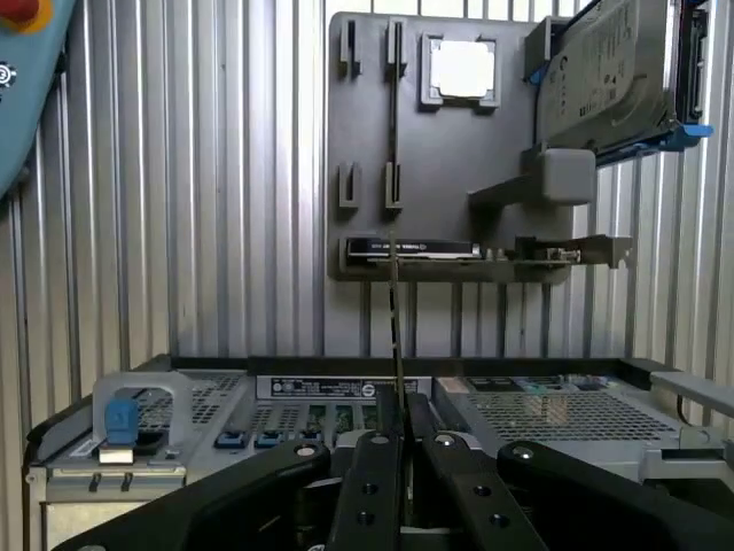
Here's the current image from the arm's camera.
Can you tell if the square processor chip at pixel (463,68) is more than 60 centimetres away from the camera?
a: Yes
b: No
b
Can you tell if the silver hard drive at pixel (602,68) is more than 60 centimetres away from the camera?
a: Yes
b: No
b
Can you tell if the grey holder at pixel (368,126) is more than 61 centimetres away from the camera?
a: Yes
b: No
b
Can you tell if the surface at (662,325) is more than 80 centimetres away from the camera?
a: Yes
b: No
b
Can you tell if the surface at (467,491) is more than 4 centimetres away from the camera?
a: Yes
b: No
a
